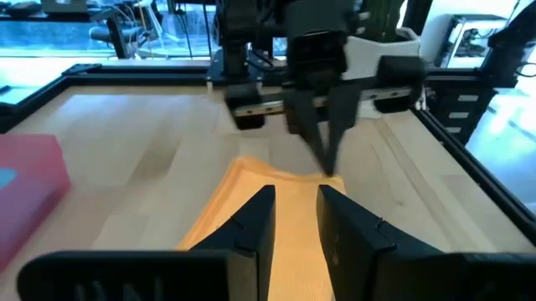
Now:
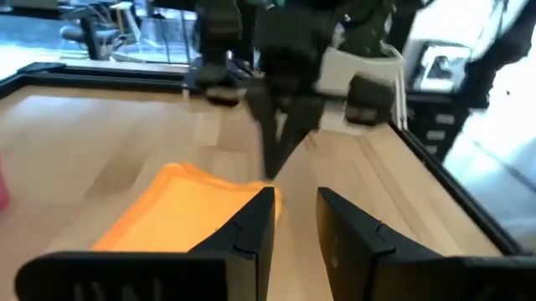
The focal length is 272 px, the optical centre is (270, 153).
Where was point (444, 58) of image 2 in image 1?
[475, 32]
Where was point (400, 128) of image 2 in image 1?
[419, 109]
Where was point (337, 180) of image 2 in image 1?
[355, 161]
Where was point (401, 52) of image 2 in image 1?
[420, 32]
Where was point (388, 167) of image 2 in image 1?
[405, 148]
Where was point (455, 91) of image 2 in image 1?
[481, 67]
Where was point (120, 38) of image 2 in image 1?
[143, 34]
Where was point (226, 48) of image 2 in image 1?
[245, 40]
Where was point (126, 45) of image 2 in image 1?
[149, 41]
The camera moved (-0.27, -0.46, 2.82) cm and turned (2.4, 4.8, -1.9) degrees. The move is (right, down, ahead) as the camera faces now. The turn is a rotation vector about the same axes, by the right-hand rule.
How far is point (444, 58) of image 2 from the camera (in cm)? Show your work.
Match in image 1: (475, 32)
Lens distortion: small
With the camera's turn undone = (475, 32) rotated by (-2.4, -4.8, 1.9) degrees = (442, 58)
Parallax in x = 442 - 444 = -2 px, too small to triangulate
Depth ~ 282.0 cm
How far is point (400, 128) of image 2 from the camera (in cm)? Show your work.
Match in image 1: (419, 109)
Lens distortion: small
With the camera's turn undone = (419, 109) rotated by (-2.4, -4.8, 1.9) degrees = (391, 127)
Parallax in x = 391 - 400 = -9 px, too small to triangulate
Depth ~ 52.0 cm
